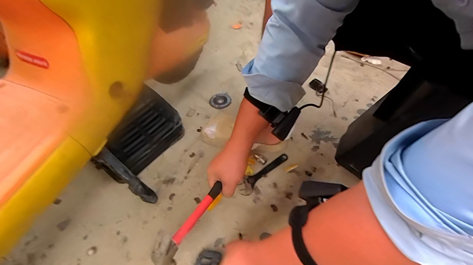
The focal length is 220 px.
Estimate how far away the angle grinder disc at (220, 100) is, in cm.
88.4
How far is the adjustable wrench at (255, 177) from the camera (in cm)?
65.5
